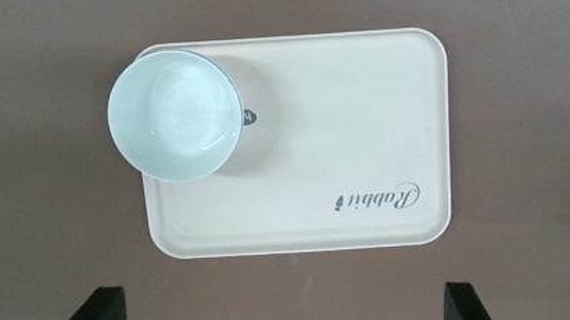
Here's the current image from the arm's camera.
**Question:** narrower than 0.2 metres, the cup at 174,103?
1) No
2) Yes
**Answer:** 2

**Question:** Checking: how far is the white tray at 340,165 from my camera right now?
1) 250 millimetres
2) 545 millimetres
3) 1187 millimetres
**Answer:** 2

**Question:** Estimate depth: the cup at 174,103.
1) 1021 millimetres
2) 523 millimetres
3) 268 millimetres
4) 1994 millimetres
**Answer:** 2

